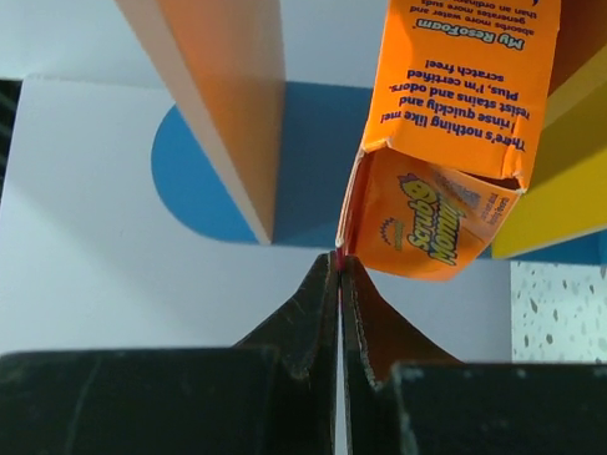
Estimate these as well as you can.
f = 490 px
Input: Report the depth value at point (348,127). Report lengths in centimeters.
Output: 57.0
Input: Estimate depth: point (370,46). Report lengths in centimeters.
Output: 68.7
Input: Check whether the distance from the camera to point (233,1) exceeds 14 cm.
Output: Yes
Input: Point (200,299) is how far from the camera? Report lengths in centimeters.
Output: 87.5
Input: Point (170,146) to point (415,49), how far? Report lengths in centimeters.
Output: 48.6
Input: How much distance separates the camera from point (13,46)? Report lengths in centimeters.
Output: 83.5
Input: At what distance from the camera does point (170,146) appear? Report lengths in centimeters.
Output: 56.6
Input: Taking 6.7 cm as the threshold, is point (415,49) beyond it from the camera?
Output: Yes
